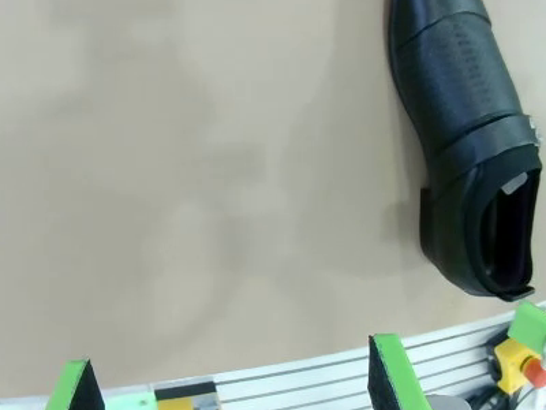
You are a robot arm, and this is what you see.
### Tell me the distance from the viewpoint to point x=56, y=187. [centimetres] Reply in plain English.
Point x=56, y=187 lies at roughly 31.2cm from the camera.

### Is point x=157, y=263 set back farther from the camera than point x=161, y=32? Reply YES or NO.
YES.

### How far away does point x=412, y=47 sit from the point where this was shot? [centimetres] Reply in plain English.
The distance from the camera to point x=412, y=47 comes out to 32.2cm.

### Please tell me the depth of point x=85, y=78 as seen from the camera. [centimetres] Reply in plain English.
The depth of point x=85, y=78 is 29.7cm.

